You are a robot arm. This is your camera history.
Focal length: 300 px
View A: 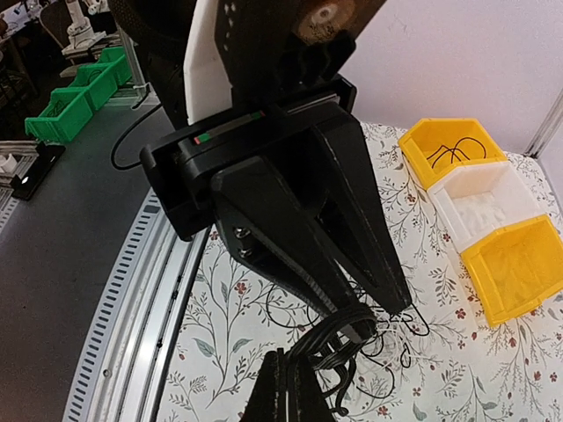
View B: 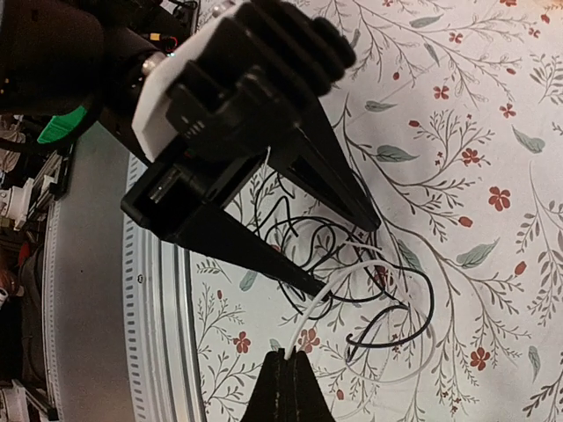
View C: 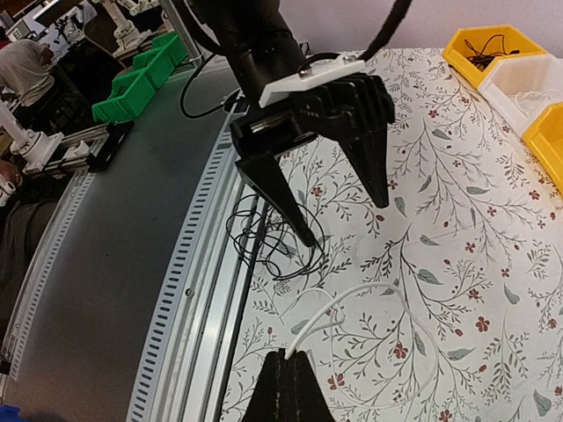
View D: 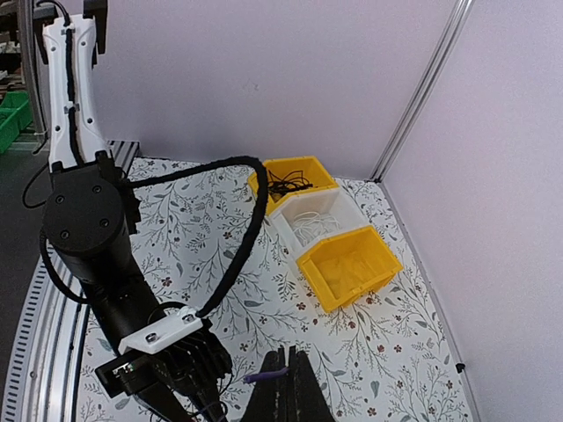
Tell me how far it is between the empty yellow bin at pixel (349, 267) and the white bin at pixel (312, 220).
13.8 centimetres.
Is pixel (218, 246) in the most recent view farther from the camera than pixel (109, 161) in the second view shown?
Yes.
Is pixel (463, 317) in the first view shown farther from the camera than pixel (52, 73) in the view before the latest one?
No.
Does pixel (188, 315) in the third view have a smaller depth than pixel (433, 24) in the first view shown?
Yes.
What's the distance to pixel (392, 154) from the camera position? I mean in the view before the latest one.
41.0 centimetres.
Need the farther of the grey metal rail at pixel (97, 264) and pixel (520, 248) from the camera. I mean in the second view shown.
The grey metal rail at pixel (97, 264).
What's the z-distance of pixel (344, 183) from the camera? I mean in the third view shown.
40.6 centimetres.
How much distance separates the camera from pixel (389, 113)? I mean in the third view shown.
12.9 centimetres.
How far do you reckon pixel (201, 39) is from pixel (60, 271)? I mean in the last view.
56.4 centimetres.
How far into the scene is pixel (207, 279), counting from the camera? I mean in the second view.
27.3 centimetres.
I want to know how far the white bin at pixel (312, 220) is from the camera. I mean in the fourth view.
68.2 centimetres.
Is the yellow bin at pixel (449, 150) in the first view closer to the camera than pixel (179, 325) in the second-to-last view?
No.
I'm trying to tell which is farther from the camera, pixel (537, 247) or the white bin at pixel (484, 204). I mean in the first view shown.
The white bin at pixel (484, 204).
